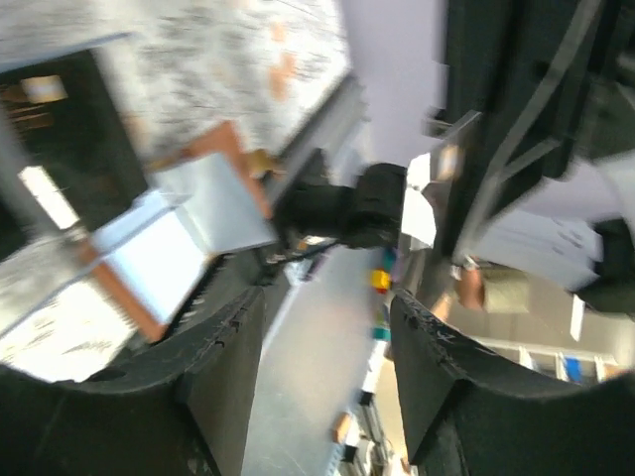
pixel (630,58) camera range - 9.2in
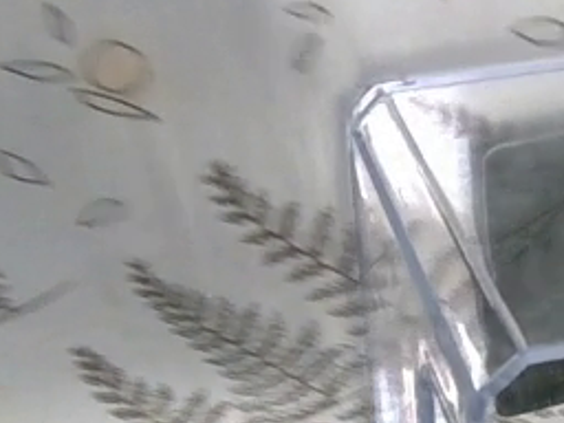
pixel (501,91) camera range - 5.4in
